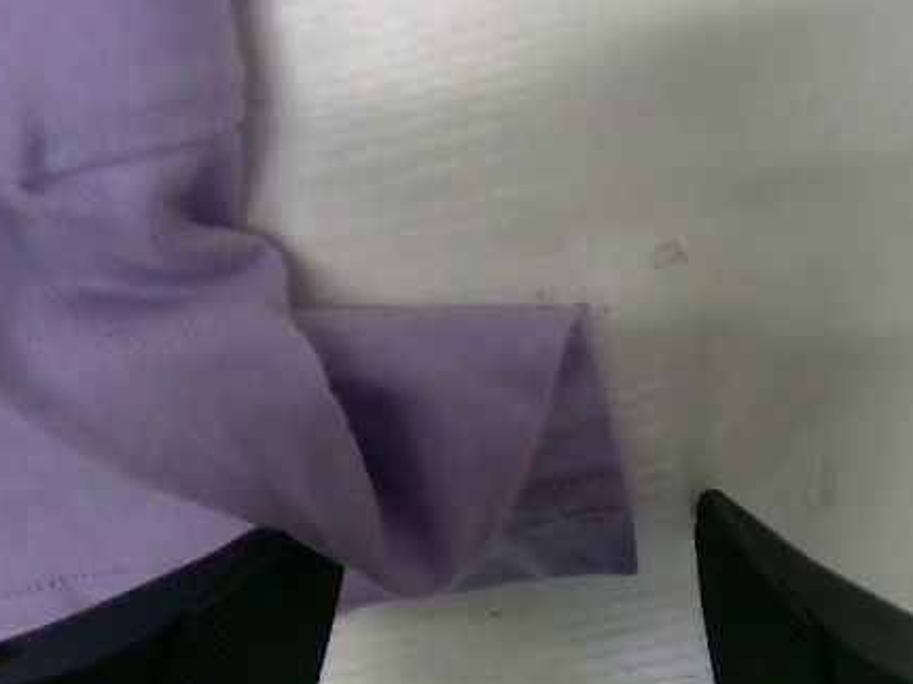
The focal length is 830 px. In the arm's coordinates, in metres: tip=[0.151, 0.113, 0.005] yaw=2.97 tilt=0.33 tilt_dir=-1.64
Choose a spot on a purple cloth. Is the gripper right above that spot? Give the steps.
Purple cloth: at (109, 394)
Where the gripper would land: (518, 509)
Gap right in the picture ≈ -0.057 m
Gap up in the picture ≈ 0.034 m
Picture right, in the arm's axes = (cos(yaw), sin(yaw)) = (cos(2.97), sin(2.97)) = (-0.985, 0.171)
Picture up, in the arm's axes = (-sin(yaw), cos(yaw)) = (-0.171, -0.985)
Move = gap right × picture right + gap up × picture up = -0.057 × (-0.985, 0.171) + 0.034 × (-0.171, -0.985) = (0.050, -0.043) m
New position = tip + move = (0.151, 0.113) + (0.050, -0.043) = (0.201, 0.070) m
Distance to move = √(0.050² + (-0.043)²) = 0.066 m
Lined up (within 0.02 m)? 0.066 ≥ 0.02, so no
